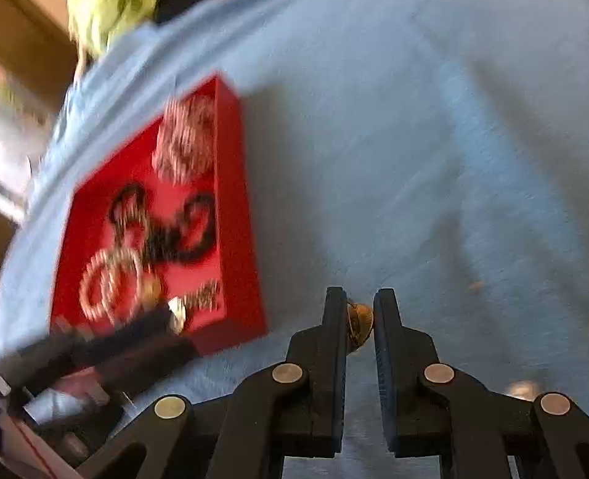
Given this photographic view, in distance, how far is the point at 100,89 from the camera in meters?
0.631

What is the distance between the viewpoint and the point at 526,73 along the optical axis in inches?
7.03

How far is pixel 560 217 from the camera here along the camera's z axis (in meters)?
0.140

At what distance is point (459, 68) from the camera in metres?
0.209

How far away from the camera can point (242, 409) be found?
0.238 feet

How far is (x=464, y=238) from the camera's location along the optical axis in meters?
0.169

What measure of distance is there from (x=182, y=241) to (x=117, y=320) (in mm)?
94

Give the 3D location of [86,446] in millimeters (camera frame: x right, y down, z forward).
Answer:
(-82, 79, 113)

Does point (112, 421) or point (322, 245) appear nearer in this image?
point (112, 421)

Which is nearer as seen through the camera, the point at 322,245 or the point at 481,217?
the point at 481,217

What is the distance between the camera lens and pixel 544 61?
17.4cm

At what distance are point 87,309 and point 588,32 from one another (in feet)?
1.519

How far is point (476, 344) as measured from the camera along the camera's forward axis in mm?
145

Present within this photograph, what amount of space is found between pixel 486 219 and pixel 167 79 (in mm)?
446

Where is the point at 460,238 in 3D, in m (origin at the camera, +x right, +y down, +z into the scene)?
(0.079, 0.001, 0.170)

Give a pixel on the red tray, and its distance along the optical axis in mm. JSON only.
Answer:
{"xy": [238, 207], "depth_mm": 250}

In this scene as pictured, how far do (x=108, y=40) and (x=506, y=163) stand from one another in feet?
2.401

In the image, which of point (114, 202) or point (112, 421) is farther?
point (114, 202)
